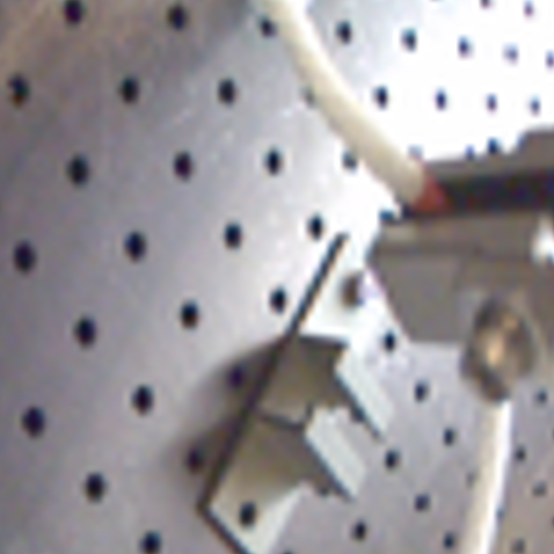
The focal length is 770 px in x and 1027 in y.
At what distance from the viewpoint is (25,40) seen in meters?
0.202

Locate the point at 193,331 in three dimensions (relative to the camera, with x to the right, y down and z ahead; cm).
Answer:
(-2.6, 1.3, 23.9)

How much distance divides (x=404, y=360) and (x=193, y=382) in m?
0.096

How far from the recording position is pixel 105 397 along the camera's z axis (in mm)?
221

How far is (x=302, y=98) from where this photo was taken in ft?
0.862

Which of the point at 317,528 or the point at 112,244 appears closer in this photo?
the point at 112,244

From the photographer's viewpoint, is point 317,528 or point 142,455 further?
point 317,528

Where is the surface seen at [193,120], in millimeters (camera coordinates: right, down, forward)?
(-26, -37, 236)

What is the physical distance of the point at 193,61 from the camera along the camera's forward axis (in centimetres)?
23.6

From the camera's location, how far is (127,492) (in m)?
0.226

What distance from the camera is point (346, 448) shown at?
0.241 meters

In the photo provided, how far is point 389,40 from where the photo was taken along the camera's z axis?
28.9cm

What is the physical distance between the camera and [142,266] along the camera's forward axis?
0.227 meters

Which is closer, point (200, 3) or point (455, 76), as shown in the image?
point (200, 3)

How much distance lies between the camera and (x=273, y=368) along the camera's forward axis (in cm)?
25.7

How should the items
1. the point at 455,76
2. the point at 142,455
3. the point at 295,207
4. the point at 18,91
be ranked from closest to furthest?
the point at 18,91, the point at 142,455, the point at 295,207, the point at 455,76

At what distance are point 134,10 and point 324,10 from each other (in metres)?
0.076

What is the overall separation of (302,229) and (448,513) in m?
0.122

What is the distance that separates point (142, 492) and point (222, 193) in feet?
0.246

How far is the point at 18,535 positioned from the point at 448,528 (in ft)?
0.615

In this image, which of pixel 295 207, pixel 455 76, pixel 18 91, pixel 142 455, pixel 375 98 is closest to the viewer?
pixel 18 91

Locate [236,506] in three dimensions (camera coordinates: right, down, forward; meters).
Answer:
(-0.013, 0.056, 0.247)

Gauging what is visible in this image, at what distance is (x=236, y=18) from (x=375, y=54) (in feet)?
0.208
